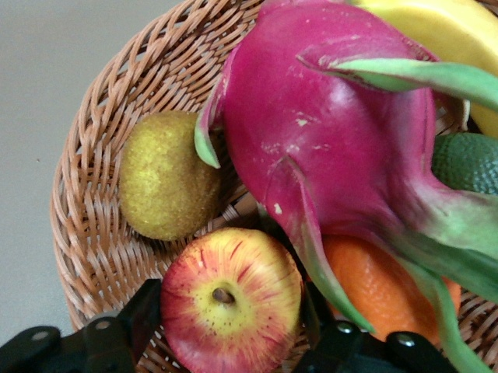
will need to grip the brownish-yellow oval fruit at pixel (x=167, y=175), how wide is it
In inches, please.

2

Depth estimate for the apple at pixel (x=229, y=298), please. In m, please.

0.14

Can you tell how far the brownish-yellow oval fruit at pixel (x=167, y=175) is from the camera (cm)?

14

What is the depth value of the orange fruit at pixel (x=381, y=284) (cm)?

13

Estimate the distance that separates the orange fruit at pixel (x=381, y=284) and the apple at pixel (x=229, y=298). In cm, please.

7

